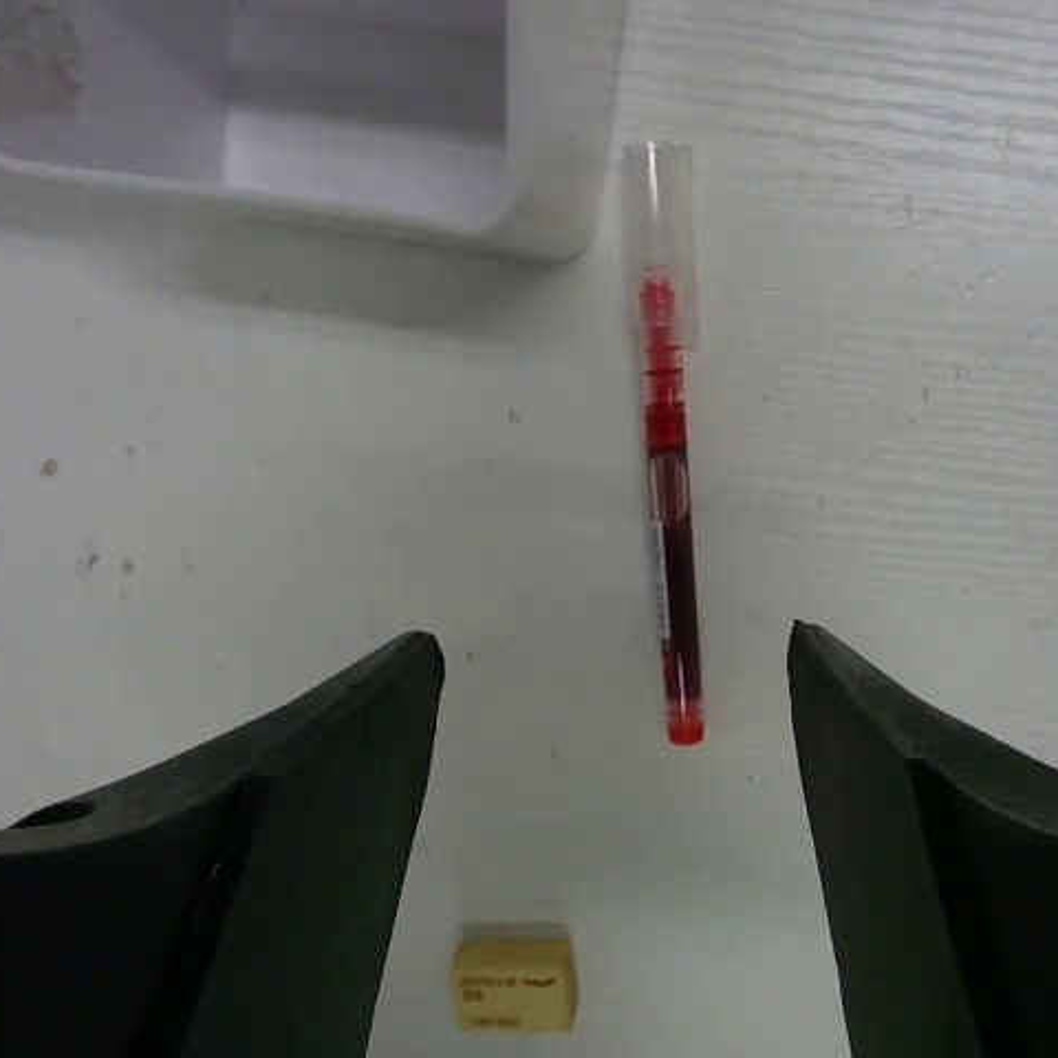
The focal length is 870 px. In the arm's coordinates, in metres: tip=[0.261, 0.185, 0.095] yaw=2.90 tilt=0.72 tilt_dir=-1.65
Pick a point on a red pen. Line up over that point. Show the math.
Red pen: pixel (662, 254)
Going straight down, the gripper lands at: (659, 572)
Error right in the image ≈ 0.001 m
Error up in the image ≈ 0.074 m
Image right, in the arm's axes = (cos(yaw), sin(yaw)) = (cos(2.90), sin(2.90)) = (-0.971, 0.239)
Image up, in the arm's axes = (-sin(yaw), cos(yaw)) = (-0.239, -0.971)
Move = error right × image right + error up × image up = 0.001 × (-0.971, 0.239) + 0.074 × (-0.239, -0.971) = (-0.019, -0.072) m
Target = tip + move = (0.261, 0.185) + (-0.019, -0.072) = (0.242, 0.113) m
Length of the move = √((-0.019)² + (-0.072)²) = 0.074 m
Already lined up (within 0.02 m)? 0.074 ≥ 0.02, so no
